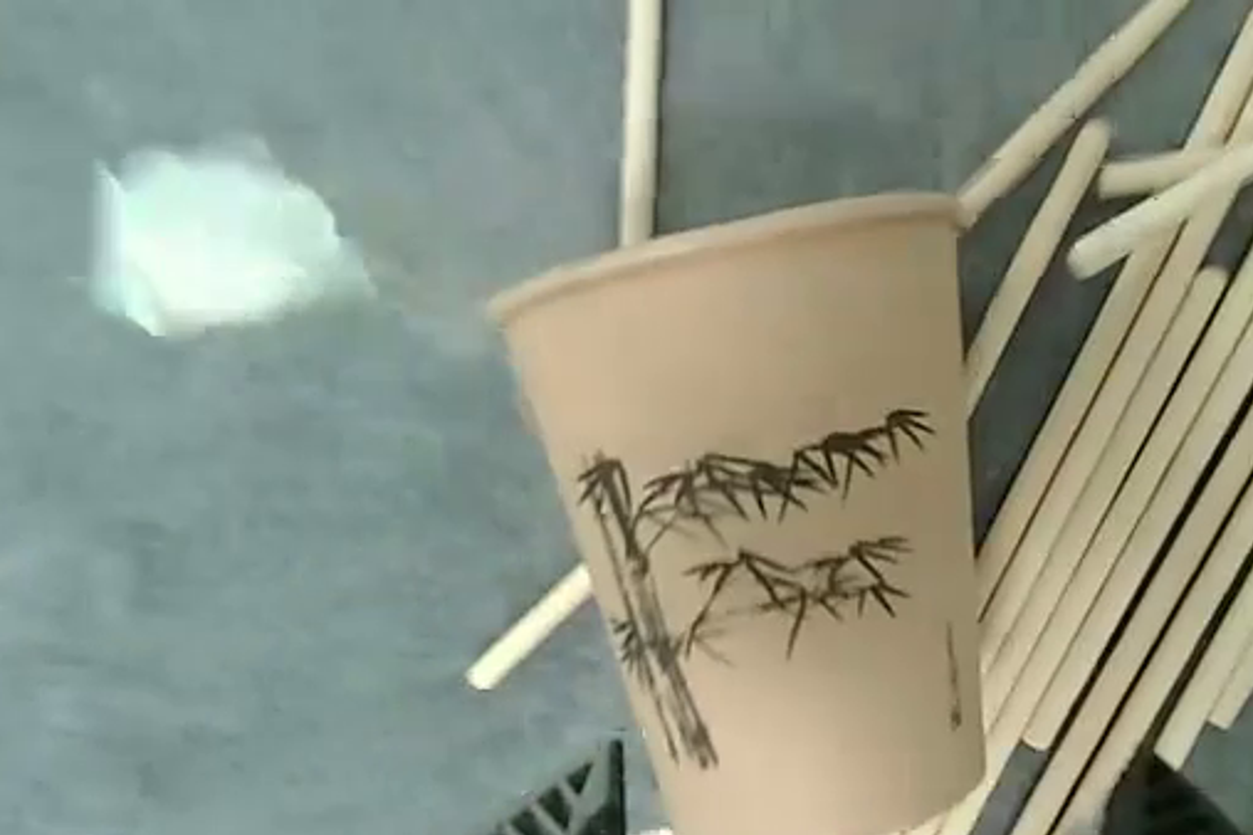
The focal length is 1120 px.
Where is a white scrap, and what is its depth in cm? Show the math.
Pixel: (213, 233)
Opposite edges: (93, 254), (332, 213)
Apparent size = sqrt((332 - 93)^2 + (254 - 213)^2) = 242 px
Physical size ≈ 4.0 cm
Depth = focal length * physical size / apparent size = 1120 * 4.0 / 242 = 18.5 cm
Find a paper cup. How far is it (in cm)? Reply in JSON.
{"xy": [757, 566], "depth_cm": 13.4}
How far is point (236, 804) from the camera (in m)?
0.215
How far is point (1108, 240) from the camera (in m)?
0.178
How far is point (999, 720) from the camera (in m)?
0.200
